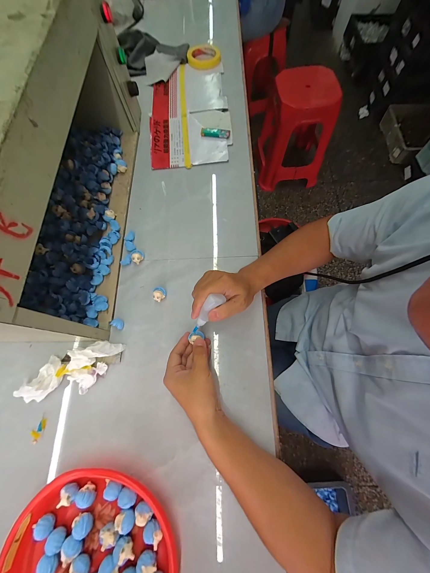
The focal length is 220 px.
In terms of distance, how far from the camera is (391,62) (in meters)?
1.30

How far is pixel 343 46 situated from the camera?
156.9 cm

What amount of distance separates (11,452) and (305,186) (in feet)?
5.35

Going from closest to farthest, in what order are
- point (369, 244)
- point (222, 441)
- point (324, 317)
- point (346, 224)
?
1. point (222, 441)
2. point (369, 244)
3. point (346, 224)
4. point (324, 317)

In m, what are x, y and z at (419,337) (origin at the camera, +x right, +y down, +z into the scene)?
(0.219, 0.055, 0.233)

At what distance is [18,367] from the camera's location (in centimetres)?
43.5

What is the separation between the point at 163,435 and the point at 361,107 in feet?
7.02

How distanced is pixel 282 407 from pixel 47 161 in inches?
23.38

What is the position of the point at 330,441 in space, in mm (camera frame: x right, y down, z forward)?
(252, 338, 472)

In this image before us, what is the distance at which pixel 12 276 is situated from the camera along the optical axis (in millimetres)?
243

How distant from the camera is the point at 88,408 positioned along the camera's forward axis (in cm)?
39.6

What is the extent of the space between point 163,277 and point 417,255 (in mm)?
416

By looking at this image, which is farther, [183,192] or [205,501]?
[183,192]

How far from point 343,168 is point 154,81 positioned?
1.24 m

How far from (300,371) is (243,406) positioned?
7.11 inches

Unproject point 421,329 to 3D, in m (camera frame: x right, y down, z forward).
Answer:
(0.223, 0.047, 0.234)

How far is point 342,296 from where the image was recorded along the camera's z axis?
467mm

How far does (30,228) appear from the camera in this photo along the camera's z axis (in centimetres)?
26.6

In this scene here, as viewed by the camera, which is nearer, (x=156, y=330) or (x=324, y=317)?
(x=156, y=330)

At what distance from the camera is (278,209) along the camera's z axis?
4.426 feet

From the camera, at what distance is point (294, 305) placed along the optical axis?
59.0cm

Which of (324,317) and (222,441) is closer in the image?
(222,441)

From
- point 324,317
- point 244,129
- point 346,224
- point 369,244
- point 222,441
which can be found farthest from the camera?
point 244,129
